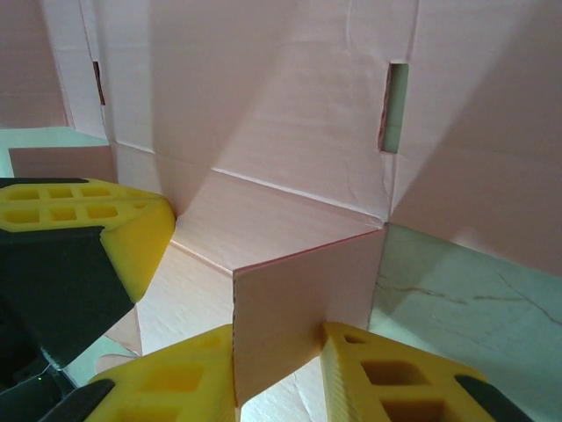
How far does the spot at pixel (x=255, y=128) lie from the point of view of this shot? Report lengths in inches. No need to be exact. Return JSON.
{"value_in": 4}
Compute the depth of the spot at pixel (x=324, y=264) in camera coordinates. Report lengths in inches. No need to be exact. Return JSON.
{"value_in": 3}
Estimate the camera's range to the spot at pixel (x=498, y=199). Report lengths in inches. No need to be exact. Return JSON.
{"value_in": 3}
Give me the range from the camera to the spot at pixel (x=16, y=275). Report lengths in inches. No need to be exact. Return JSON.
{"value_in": 4}
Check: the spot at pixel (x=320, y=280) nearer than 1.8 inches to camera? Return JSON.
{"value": false}
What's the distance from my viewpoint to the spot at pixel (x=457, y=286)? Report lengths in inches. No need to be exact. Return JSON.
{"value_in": 3}
